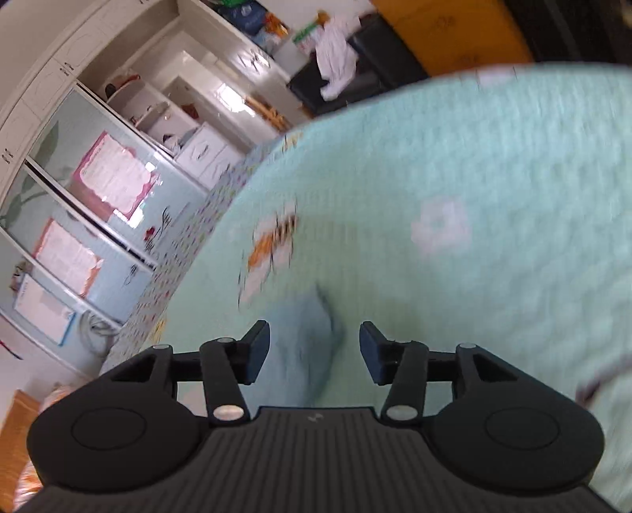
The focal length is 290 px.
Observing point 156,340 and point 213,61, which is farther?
point 213,61

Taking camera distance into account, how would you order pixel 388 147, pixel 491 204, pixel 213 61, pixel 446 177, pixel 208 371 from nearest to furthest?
1. pixel 208 371
2. pixel 491 204
3. pixel 446 177
4. pixel 388 147
5. pixel 213 61

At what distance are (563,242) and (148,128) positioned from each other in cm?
266.6

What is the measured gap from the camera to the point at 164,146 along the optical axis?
6.465 feet

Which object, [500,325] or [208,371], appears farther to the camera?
[500,325]

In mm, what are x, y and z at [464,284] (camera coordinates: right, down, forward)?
(78, 14, 144)

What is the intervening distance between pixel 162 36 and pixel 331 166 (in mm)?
3065

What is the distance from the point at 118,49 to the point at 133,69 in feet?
1.297

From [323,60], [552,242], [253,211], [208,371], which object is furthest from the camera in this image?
[323,60]

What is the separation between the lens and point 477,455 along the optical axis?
4.0 cm

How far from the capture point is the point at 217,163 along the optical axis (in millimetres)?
2103

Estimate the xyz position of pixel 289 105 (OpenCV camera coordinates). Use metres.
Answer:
(-0.265, -1.420, 2.495)

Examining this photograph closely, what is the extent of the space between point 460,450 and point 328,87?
156.0 cm

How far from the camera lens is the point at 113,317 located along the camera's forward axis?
6.587ft

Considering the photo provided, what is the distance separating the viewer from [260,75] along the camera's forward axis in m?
2.232

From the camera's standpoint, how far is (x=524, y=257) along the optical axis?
4.81 inches

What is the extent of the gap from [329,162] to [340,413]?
0.369 metres

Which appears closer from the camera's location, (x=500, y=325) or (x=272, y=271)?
(x=500, y=325)

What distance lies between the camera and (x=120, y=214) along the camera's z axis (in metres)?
1.876

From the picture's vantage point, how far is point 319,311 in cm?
22.3

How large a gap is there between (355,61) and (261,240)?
1249mm

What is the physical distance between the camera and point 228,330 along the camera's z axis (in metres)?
0.323

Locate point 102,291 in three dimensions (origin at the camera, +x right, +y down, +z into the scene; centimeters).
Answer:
(-175.8, 27.5, 193.3)
